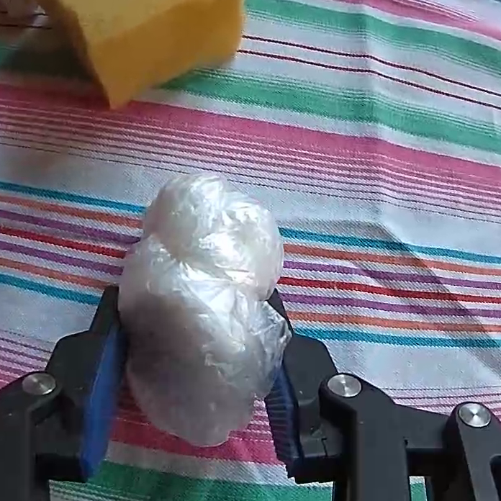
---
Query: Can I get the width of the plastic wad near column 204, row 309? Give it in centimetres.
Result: 3.4 cm
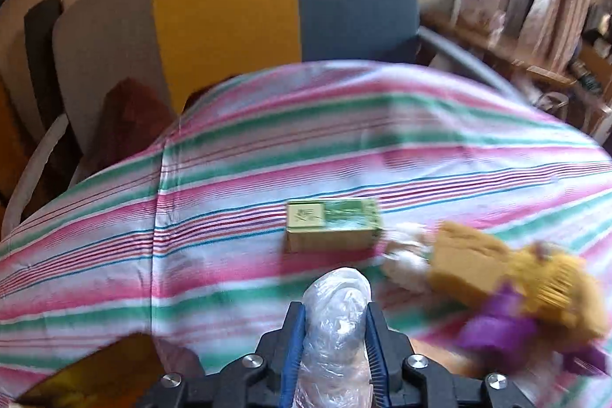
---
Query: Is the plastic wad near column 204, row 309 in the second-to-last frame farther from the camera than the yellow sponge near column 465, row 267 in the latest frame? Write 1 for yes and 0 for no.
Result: 0
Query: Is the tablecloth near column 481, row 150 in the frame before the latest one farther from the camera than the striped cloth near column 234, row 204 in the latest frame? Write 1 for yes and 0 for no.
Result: 0
